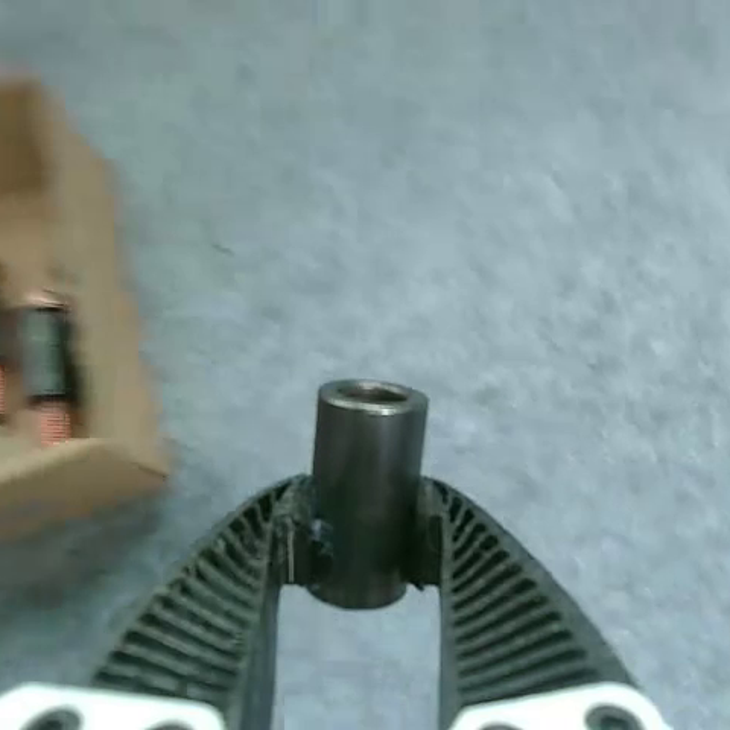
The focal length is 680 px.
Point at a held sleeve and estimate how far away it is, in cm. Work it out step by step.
Position in the image: (370, 447)
Endpoints: (351, 609), (375, 380)
Size in pixels = √((375 - 351)² + (609 - 380)²) = 230 px
Actual size ≈ 4.0 cm
Depth = focal length × actual size / size in pixels = 680 × 4.0 / 230 = 11.8 cm
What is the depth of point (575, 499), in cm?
22.3
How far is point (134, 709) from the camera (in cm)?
7.3
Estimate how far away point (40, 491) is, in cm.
21.3
